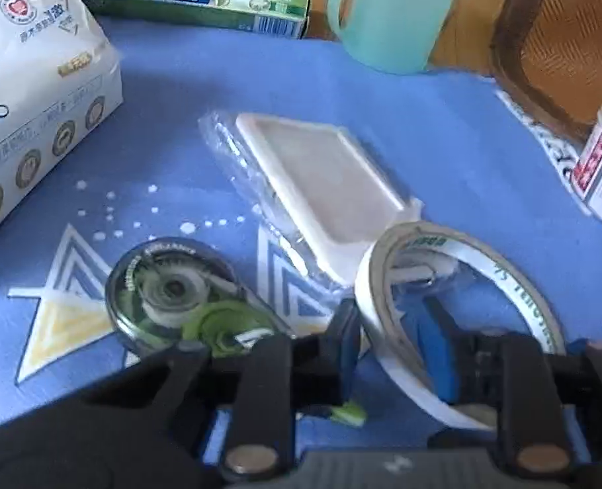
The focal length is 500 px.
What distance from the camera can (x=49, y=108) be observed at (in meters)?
0.187

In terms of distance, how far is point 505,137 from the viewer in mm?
312

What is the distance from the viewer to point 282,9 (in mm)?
374

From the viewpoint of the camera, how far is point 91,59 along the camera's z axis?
0.695ft

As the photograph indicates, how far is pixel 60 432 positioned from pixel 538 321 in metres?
0.169

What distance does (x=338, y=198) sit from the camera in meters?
0.209

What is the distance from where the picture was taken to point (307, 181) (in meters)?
0.211

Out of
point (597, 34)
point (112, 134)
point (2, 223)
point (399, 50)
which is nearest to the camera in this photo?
point (2, 223)

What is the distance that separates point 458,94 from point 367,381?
271 millimetres

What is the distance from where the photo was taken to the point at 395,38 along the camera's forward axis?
0.361 meters

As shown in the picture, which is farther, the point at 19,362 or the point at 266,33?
the point at 266,33

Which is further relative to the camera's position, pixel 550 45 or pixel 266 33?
pixel 550 45

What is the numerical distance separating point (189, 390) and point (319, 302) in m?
0.107

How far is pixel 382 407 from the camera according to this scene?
0.157 metres

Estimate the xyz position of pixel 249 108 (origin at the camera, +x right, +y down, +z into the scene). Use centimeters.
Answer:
(-3.2, -7.9, 28.3)

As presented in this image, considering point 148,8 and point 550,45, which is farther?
point 550,45

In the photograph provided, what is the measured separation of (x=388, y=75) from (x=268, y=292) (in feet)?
0.796

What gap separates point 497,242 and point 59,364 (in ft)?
0.656

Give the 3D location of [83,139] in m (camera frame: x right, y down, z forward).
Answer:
(-0.113, -0.050, 0.231)

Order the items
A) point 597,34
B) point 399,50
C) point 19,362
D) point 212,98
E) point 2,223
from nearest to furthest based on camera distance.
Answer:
point 19,362 → point 2,223 → point 212,98 → point 399,50 → point 597,34

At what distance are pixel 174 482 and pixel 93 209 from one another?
0.545ft

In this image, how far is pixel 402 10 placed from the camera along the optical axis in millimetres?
345

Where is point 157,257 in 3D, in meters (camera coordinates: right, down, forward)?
(-0.050, 0.005, 0.168)
